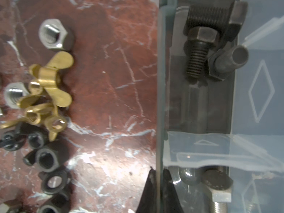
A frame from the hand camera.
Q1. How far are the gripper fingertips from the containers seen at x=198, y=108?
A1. About 6.6 centimetres.

